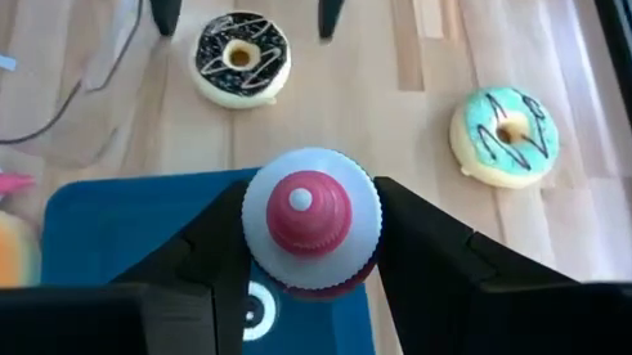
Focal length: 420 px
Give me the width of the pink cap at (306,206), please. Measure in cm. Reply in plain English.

1.5 cm wide.

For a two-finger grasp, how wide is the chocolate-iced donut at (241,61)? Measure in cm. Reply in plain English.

It's about 7.6 cm across.

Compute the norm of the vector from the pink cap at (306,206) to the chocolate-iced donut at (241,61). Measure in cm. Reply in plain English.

Close to 27.0 cm.

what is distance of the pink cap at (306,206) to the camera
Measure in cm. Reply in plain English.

Maybe 7.4 cm.

